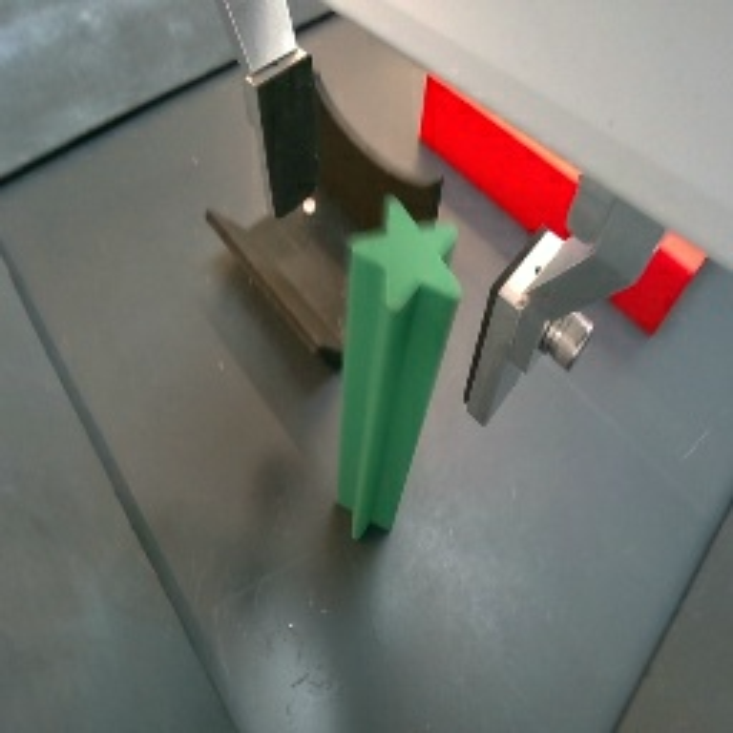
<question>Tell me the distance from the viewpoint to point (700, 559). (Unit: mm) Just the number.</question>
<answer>250</answer>
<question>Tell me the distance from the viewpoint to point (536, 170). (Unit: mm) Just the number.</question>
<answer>332</answer>
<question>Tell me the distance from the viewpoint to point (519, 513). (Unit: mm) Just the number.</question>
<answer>260</answer>
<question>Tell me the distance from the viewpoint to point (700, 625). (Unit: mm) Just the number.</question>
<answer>220</answer>
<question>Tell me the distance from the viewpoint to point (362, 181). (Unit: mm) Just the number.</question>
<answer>325</answer>
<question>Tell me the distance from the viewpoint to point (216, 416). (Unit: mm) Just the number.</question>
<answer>282</answer>
